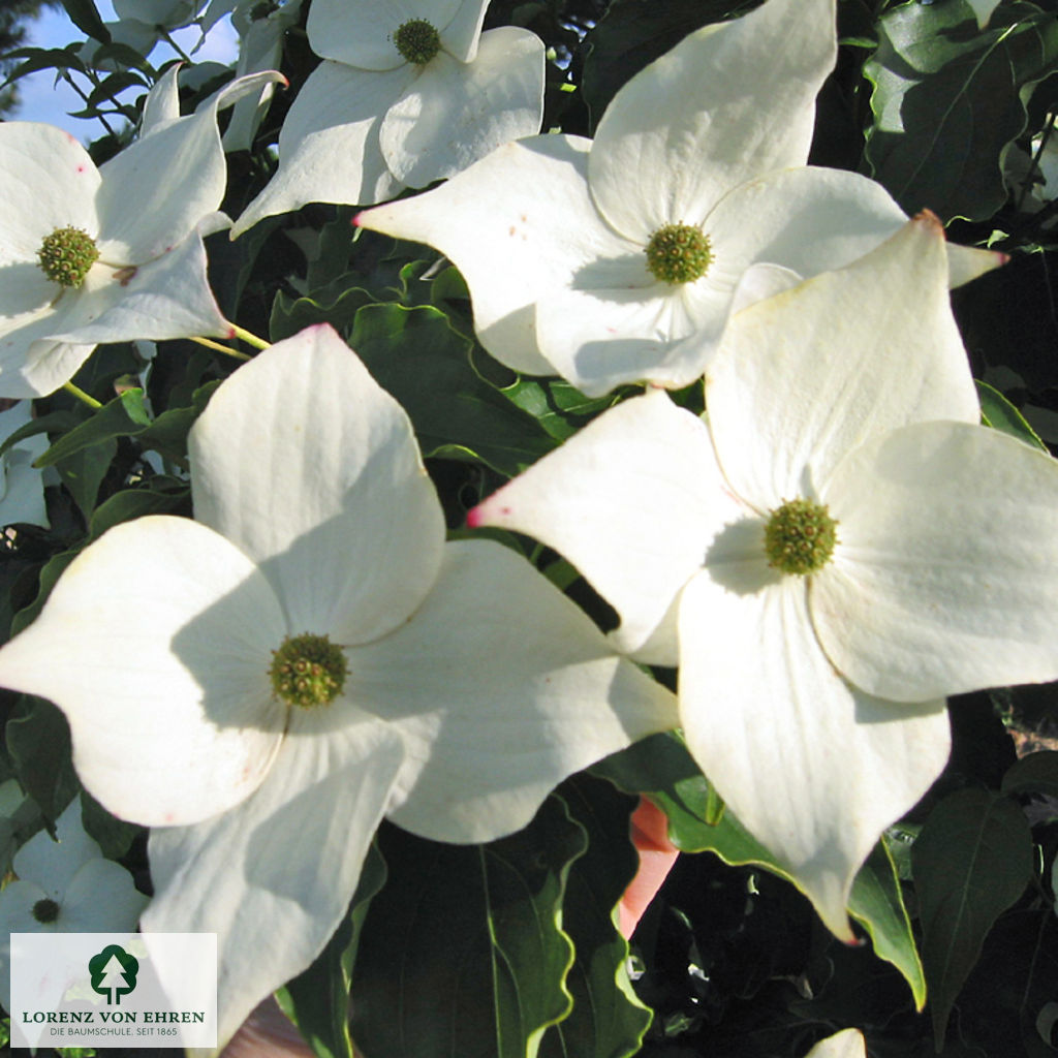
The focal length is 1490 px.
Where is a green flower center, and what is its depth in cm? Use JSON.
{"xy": [800, 536], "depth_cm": 20.4}
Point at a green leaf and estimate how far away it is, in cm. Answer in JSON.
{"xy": [966, 884], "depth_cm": 25.0}
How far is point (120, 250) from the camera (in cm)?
25.6
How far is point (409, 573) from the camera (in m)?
0.204
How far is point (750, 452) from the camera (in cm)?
20.8
